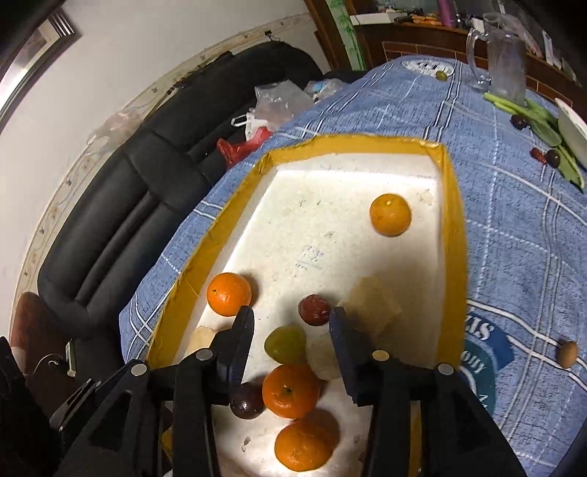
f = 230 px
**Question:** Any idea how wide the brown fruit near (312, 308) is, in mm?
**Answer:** 20mm.

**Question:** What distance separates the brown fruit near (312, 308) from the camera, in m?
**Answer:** 0.146m.

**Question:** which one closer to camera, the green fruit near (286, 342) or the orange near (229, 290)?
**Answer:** The green fruit.

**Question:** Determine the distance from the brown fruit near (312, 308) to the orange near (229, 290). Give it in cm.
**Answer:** 6.2cm.

